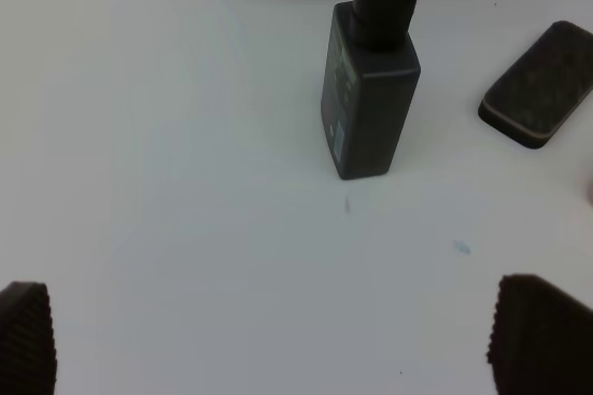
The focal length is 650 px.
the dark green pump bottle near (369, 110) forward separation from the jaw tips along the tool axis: 0.231 m.
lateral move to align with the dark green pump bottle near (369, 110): 0.060 m right.
